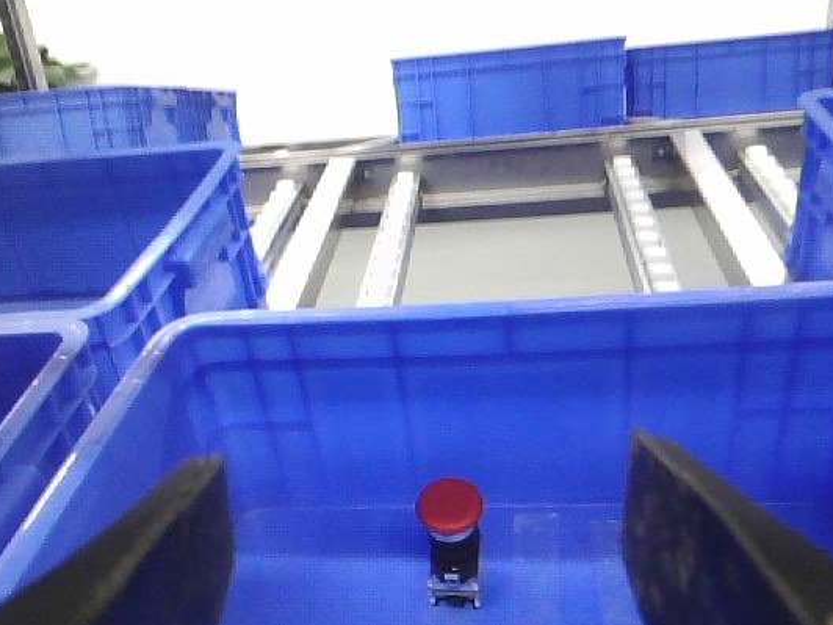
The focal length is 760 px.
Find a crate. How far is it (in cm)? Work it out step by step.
Position in the image: (559, 86)
Edge pixels: (398, 102), (622, 81)
Apparent size = sqrt((622 - 398)^2 + (102 - 81)^2) = 225 px
Real size: about 37.6 cm
Depth = focal length * real size / apparent size = 760 * 37.6 / 225 = 127.0 cm
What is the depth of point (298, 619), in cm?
45.9
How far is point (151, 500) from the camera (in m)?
0.098
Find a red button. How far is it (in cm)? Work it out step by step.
Position in the image: (451, 505)
Edge pixels: (417, 506), (483, 506)
Apparent size = 483 - 417 = 66 px
Real size: about 3.7 cm
Depth = focal length * real size / apparent size = 760 * 3.7 / 66 = 42.6 cm
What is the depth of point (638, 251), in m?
0.794
